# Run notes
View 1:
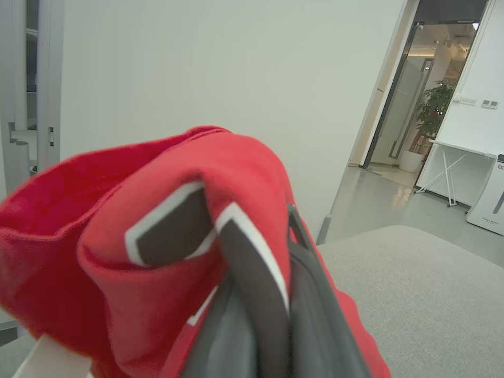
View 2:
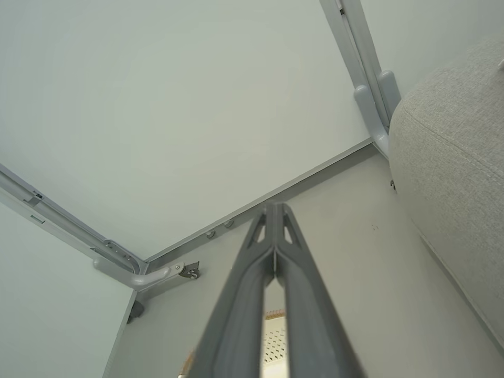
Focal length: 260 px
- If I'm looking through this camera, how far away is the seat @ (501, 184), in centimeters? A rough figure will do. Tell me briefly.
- From the viewpoint of this photo, the seat @ (501, 184) is 21 cm away.
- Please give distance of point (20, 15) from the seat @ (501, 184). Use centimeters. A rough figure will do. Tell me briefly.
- The seat @ (501, 184) lies at a distance from point (20, 15) of about 87 cm.
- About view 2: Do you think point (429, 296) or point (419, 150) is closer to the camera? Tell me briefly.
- Of point (429, 296) and point (419, 150), the lower depth value goes to point (419, 150).
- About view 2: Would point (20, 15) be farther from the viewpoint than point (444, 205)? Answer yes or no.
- yes
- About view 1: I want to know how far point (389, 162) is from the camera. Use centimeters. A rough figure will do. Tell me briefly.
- The depth of point (389, 162) is 442 cm.
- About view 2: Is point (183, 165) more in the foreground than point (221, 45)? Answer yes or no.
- no
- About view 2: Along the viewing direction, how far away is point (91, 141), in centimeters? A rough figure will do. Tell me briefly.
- From the lens, point (91, 141) is about 73 cm away.
